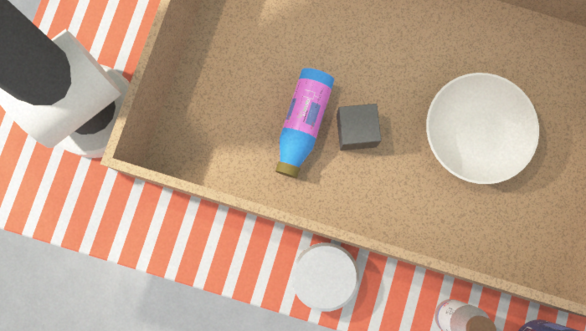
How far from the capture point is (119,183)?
0.774 m

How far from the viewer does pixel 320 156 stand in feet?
2.536

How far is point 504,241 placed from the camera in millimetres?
755

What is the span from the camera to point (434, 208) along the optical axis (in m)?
0.762

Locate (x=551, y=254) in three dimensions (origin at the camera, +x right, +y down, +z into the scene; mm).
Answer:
(342, 118, 752)

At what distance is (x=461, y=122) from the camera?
77.3 cm

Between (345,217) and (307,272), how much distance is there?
0.092m

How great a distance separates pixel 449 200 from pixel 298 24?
31.8cm

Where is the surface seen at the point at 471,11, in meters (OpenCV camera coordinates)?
(0.251, -0.217, 0.799)

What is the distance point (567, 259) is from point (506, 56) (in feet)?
0.941

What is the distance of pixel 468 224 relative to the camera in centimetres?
75.8

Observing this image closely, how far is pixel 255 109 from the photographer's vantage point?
783 millimetres

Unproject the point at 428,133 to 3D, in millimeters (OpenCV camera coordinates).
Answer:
(175, -42, 739)

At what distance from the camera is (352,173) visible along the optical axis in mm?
769

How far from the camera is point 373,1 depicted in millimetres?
802
